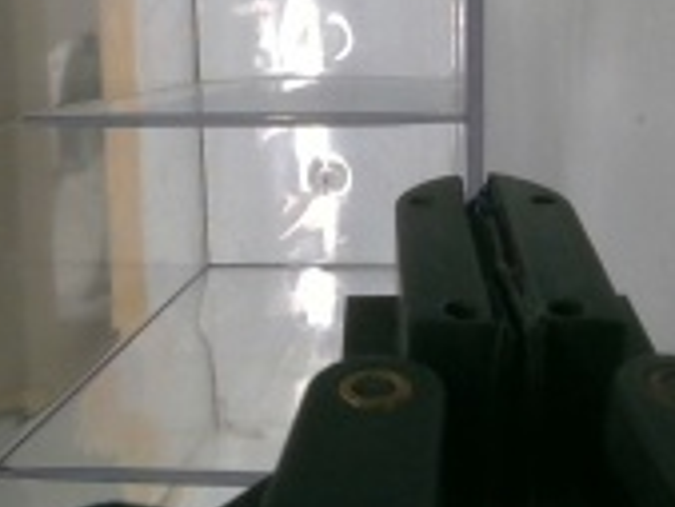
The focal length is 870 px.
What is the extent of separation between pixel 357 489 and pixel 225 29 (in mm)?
172

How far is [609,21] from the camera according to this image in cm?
18.8

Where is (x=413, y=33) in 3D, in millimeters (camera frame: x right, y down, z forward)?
(19, -54, 211)

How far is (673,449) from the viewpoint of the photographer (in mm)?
64

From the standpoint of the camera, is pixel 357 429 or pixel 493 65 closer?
pixel 357 429

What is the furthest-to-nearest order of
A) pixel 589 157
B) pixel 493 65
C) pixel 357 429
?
pixel 493 65
pixel 589 157
pixel 357 429

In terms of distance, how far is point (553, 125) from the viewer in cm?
20.4

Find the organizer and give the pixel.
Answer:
[197, 97]

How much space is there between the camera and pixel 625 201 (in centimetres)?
19.0

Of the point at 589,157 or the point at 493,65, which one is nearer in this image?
the point at 589,157

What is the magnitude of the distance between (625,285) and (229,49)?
0.11m

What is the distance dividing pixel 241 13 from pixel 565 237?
14.0 centimetres

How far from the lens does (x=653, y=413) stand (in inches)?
2.68

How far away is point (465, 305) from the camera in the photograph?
0.08 meters

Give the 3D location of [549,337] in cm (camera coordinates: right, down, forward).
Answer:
(2.0, 0.8, 7.9)

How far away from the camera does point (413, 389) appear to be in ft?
0.24

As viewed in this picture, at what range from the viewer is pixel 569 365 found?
8.0 centimetres

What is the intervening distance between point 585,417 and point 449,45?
147 millimetres
